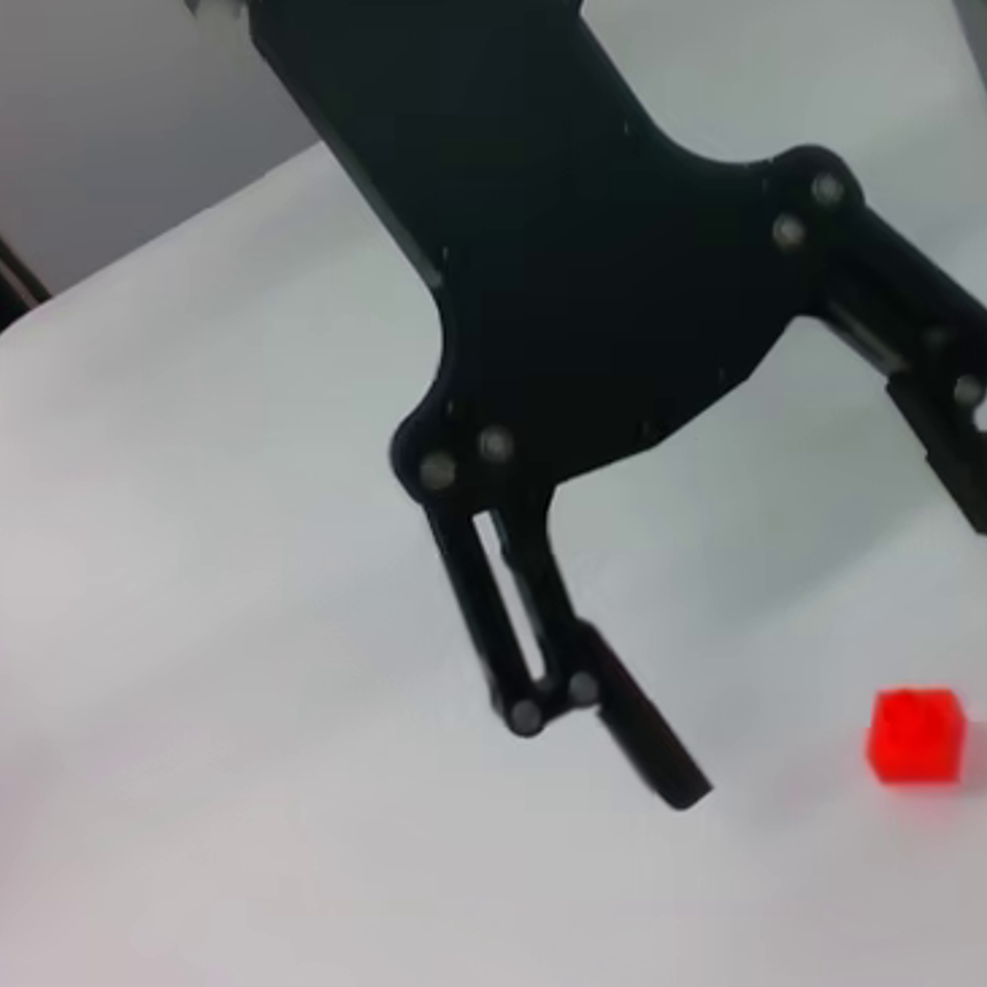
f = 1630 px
How far does the camera sit from the small red block at (918, 731) (metres)? Tell me briefly.
Roughly 0.318 m from the viewpoint.
In the real world, how wide is the small red block at (918, 731) (metres)? Tell me briefly.
Somewhere near 0.019 m.
